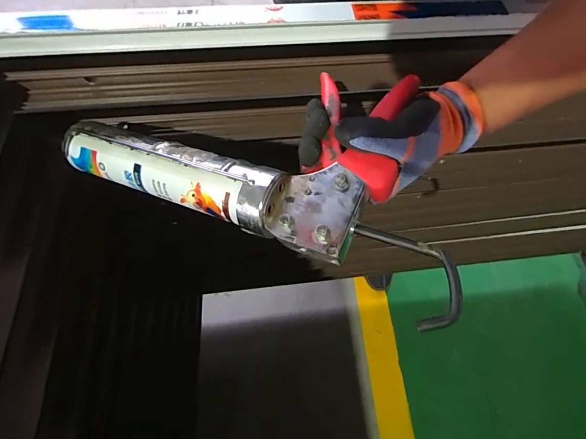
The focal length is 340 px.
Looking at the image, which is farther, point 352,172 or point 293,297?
point 293,297

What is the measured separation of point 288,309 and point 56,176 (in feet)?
2.702

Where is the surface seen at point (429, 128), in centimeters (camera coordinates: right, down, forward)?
(10.3, -6.8, 24.6)

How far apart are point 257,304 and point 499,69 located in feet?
3.260

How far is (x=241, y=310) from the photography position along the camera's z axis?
1124mm

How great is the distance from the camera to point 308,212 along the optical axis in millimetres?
255

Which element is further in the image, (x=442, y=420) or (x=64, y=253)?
(x=442, y=420)

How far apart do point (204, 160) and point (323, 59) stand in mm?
168

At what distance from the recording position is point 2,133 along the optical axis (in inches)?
13.66

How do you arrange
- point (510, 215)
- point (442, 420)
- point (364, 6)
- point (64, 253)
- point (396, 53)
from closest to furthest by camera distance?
point (364, 6)
point (396, 53)
point (64, 253)
point (510, 215)
point (442, 420)

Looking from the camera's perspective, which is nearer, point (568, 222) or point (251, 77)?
point (251, 77)

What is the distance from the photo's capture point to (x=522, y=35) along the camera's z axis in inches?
10.33

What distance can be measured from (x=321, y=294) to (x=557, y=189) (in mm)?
720

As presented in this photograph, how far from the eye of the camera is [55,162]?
0.414 m

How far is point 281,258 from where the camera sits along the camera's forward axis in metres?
0.886

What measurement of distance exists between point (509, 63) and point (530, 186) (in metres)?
0.666

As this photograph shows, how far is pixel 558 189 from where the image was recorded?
76.5 cm

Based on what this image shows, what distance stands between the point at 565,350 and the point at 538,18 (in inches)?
49.57

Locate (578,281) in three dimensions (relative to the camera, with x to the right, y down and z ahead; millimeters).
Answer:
(992, 216, 1091)

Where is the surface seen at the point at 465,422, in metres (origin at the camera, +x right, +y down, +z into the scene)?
(0.532, 0.626, 1.000)

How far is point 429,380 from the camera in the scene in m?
1.114

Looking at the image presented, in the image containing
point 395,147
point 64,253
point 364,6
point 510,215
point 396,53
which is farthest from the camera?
point 510,215

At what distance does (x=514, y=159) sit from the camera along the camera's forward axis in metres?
0.778
